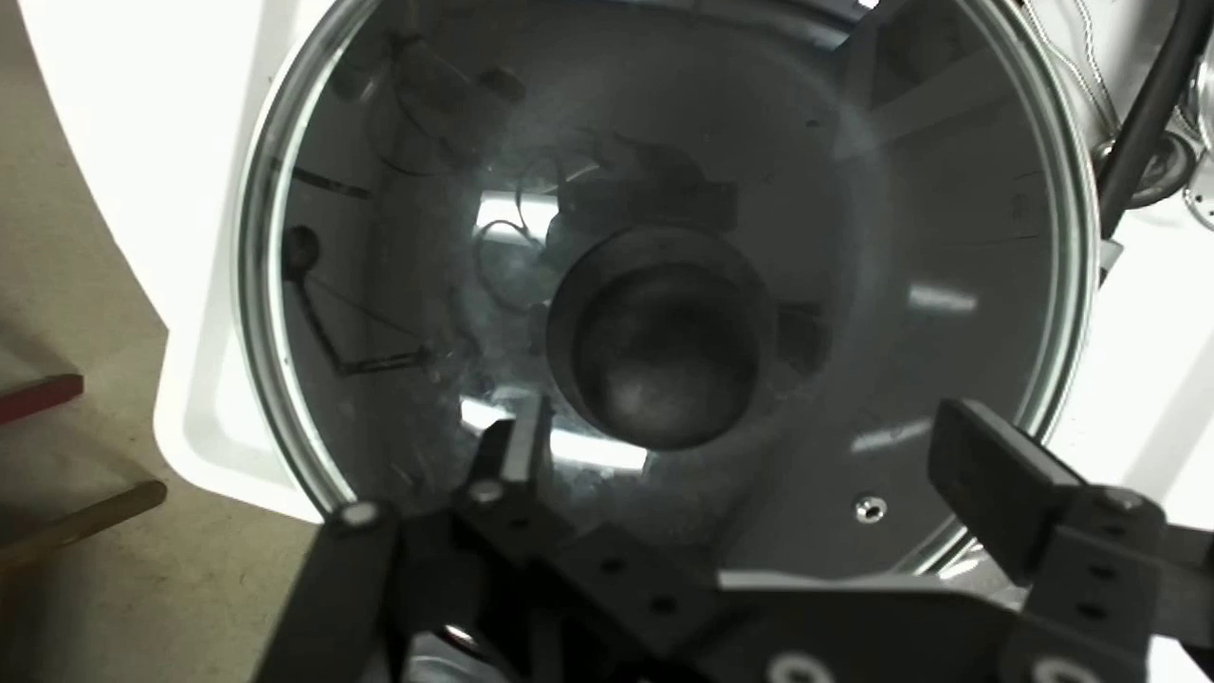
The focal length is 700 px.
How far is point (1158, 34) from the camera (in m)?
0.282
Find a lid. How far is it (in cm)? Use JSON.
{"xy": [706, 216], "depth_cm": 30.4}
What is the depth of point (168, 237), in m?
0.326
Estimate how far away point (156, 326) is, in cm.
110.4
